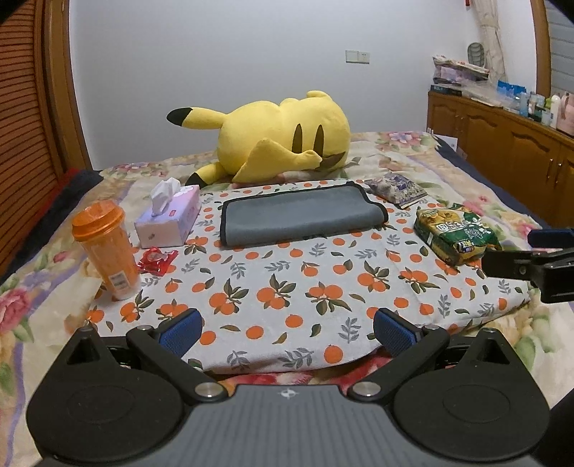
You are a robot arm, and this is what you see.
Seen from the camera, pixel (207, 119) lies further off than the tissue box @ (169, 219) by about 22.1 cm.
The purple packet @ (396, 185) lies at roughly 56.4 cm from the camera.
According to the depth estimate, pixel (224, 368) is 26.0 cm from the camera.
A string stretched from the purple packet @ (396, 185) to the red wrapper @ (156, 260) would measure 51.8 cm.
